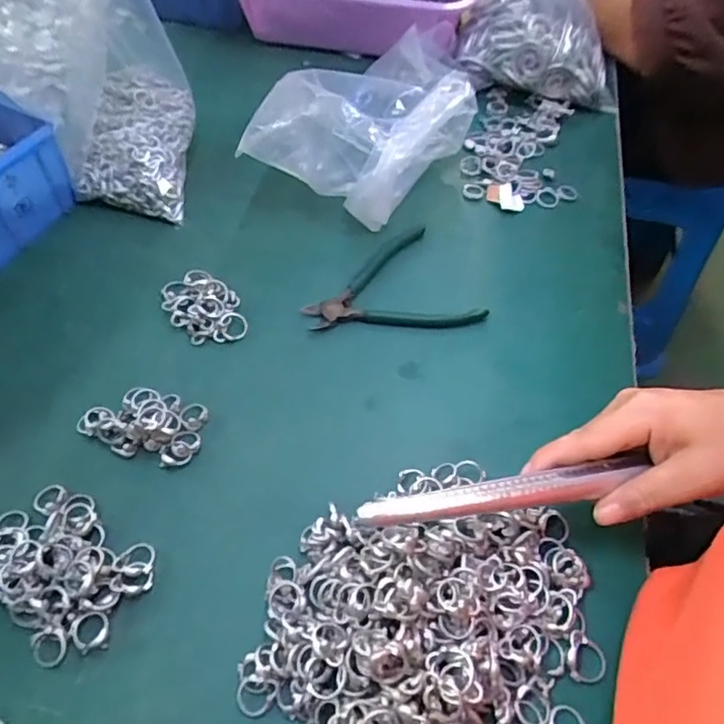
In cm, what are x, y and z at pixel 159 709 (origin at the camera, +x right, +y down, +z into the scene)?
(-11.7, 20.1, 33.4)

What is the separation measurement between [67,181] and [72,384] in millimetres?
215

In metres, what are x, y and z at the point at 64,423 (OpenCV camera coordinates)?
(-0.224, 0.046, 0.433)

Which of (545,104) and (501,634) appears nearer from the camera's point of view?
(501,634)

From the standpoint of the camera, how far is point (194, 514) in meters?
0.39

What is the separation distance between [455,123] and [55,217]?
397mm

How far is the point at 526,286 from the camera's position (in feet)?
1.63

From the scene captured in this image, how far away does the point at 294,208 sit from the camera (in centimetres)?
56.4

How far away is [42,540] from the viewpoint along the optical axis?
1.193ft

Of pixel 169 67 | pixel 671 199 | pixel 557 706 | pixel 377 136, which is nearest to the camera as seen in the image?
pixel 557 706

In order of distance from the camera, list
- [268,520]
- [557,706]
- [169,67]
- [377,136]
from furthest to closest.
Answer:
[169,67], [377,136], [268,520], [557,706]

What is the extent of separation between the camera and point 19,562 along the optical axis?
354 mm

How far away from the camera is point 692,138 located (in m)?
0.77

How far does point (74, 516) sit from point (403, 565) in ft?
0.71

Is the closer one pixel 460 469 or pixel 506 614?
pixel 506 614

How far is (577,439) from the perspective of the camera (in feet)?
1.07

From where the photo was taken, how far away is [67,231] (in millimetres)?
554

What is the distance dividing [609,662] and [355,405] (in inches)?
9.05

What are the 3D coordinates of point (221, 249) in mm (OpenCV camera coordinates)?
(-133, -107, 546)

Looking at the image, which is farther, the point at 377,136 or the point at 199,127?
the point at 199,127

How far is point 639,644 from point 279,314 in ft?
1.14

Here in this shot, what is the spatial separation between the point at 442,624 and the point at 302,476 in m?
0.13

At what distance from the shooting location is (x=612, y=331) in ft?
1.55
